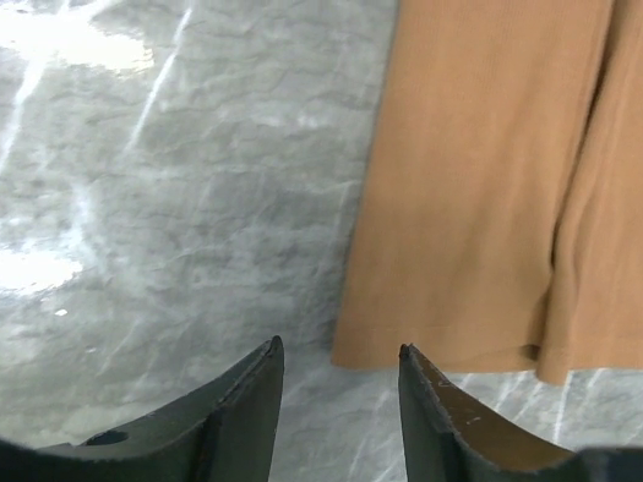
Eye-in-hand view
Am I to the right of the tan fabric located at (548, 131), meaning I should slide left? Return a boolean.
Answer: False
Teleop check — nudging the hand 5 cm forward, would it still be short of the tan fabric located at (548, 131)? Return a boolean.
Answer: True
